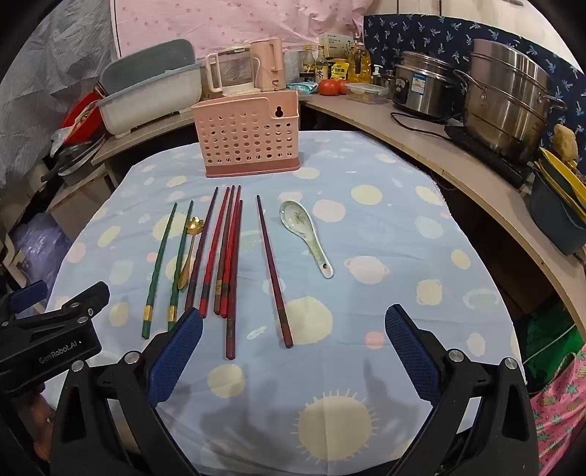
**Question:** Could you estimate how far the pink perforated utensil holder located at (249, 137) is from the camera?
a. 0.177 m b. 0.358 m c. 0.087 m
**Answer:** b

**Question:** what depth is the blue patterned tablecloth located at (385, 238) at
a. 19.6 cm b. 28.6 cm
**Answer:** b

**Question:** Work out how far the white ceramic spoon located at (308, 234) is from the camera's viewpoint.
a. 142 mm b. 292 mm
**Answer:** b

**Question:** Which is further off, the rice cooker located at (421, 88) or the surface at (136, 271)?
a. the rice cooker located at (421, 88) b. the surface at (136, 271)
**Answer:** a

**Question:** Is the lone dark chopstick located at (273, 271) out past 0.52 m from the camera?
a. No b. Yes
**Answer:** a

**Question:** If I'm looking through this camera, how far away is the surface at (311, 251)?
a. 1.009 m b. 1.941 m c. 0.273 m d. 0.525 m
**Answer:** c

